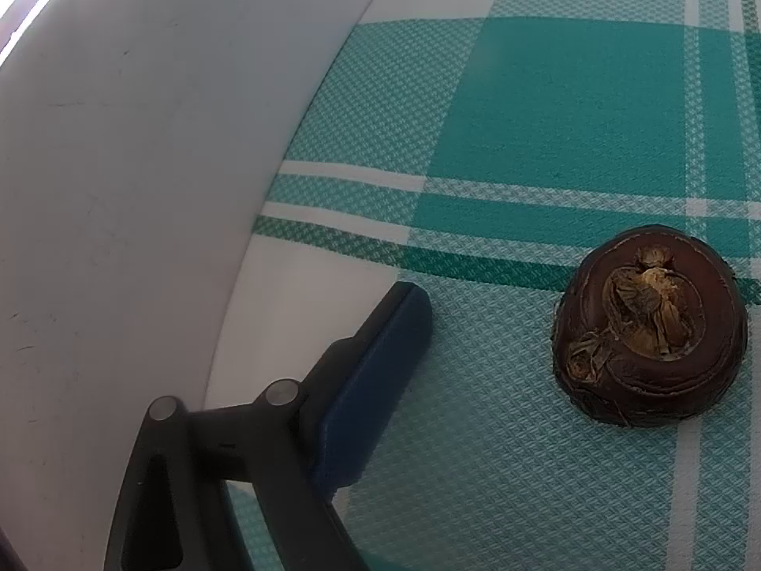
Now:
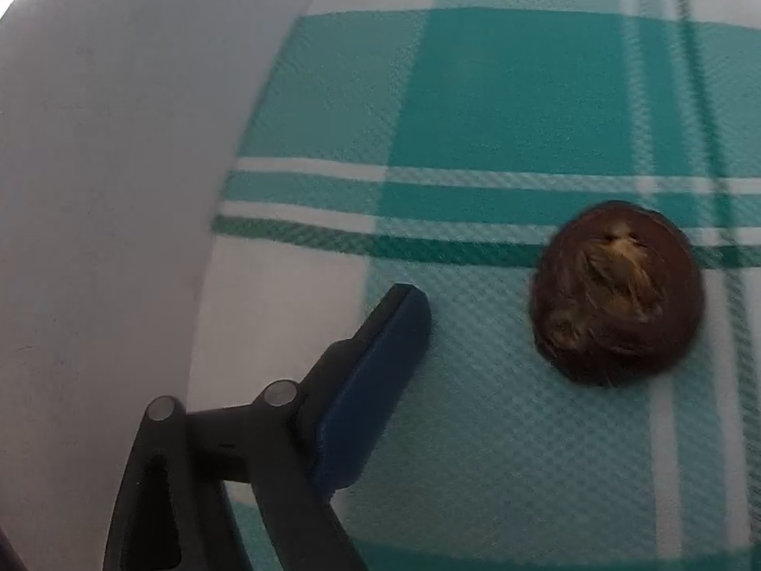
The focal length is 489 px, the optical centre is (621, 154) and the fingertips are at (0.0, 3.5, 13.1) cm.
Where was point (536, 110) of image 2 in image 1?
[585, 124]
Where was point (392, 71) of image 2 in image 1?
[440, 80]
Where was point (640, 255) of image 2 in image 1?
[670, 288]
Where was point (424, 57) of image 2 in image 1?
[473, 66]
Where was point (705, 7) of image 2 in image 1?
out of view
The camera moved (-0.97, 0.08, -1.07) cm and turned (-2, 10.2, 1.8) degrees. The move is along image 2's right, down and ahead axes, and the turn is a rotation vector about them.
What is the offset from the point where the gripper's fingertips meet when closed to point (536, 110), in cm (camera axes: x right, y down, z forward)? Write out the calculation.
Same point in image 1: (585, 124)
Lens distortion: small
Without the rotation = (585, 124) rotated by (2, -10.2, -1.8) degrees = (494, 108)
Shift in x = 494 - 536 = -42 px
Pixels from centre = 494 - 621 = -127 px
Depth = (focal length * move right - pixels from centre * move ahead) / shift = (489 * (-0.97) - (-127) * (-1.07)) / (-42) = (-474.33 - 135.89) / (-42) = -610.22 / (-42) = 14.5 cm
Right of the camera = (x - centre x) * depth / focal length = (536 - 621) * 14.5 / 489 = -2.5 cm
Down from the camera = (y - centre y) * depth / focal length = (110 - 154) * 14.5 / 489 = -1.3 cm
From the fingertips = (right, down, depth) - fingertips = (-2.5, -1.3, 14.5) - (0.0, 3.5, 13.1) = (-2.5, -4.8, 1.4) cm
Is that point where the fingertips would close? no
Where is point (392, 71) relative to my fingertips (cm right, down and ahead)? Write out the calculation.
Same point in image 1: (440, 80)
Lens distortion: too large to triangulate
Estimated depth: about 15.0 cm
Right of the camera: about -7.7 cm
Down from the camera: about -2.8 cm
From the fingertips = (right, down, depth) - fingertips = (-7.7, -2.8, 15.0) - (0.0, 3.5, 13.1) = (-7.7, -6.3, 1.9) cm
Is that point where the fingertips would close? no
